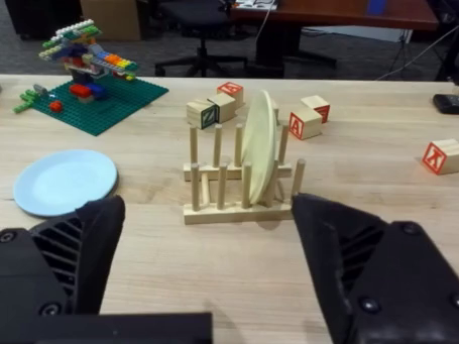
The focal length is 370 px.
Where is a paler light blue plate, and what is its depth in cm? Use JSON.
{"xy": [66, 182], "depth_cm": 42.8}
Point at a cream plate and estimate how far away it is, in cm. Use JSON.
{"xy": [259, 143], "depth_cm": 36.1}
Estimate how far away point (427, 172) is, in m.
0.441
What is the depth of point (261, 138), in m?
0.353
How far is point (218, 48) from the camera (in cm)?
285.2
